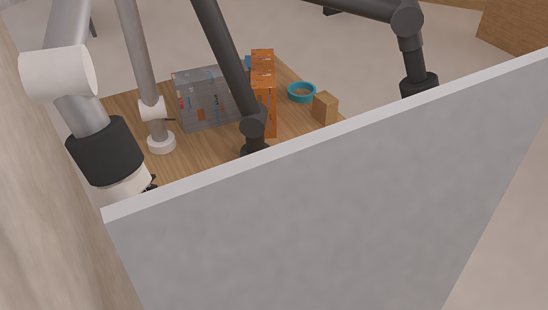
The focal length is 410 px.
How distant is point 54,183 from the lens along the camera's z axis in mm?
938

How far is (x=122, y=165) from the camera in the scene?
47.7cm

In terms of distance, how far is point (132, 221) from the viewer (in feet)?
1.215

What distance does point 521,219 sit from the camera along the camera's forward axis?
6.449ft

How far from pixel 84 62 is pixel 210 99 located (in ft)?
2.287

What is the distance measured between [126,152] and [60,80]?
0.342 ft

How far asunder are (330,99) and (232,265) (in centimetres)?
75.6

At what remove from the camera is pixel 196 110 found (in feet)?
3.732

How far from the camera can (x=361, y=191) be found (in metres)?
0.535

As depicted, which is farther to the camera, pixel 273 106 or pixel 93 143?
pixel 273 106

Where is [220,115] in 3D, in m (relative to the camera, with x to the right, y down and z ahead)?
(-0.156, -0.115, 1.178)

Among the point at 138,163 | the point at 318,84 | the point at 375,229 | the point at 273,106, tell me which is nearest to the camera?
the point at 138,163

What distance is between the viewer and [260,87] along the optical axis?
41.08 inches

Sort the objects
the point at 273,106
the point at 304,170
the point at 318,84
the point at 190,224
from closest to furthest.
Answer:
the point at 190,224 → the point at 304,170 → the point at 273,106 → the point at 318,84

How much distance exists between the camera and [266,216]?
1.529 ft

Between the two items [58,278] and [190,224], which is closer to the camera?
[190,224]

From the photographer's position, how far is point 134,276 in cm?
41.7

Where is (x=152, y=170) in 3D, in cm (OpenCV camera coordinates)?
(-31.8, 4.0, 106.7)

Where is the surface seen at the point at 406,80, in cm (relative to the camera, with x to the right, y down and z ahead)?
(29.9, -16.9, 91.9)

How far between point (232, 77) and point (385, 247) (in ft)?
1.575

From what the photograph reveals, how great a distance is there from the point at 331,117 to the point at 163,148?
1.580 feet

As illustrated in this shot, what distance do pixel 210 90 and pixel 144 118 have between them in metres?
0.196
